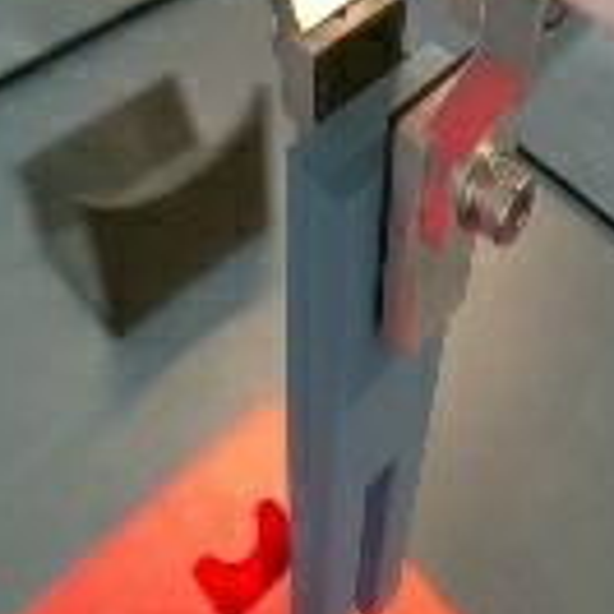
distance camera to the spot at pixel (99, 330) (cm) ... 43
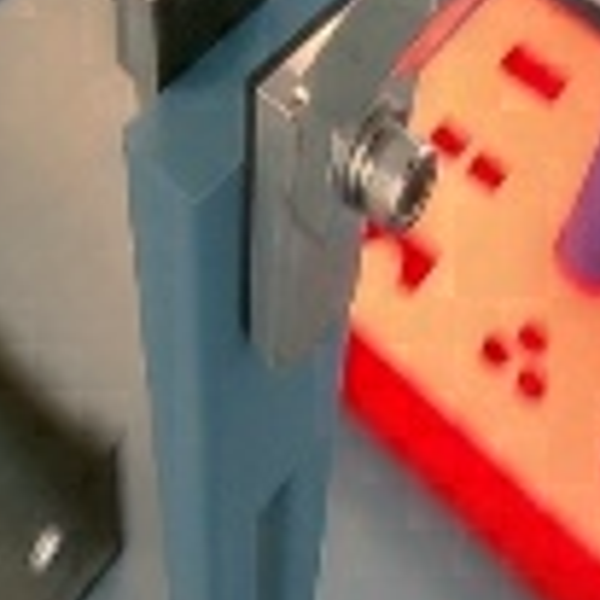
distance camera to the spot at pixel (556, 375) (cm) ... 44
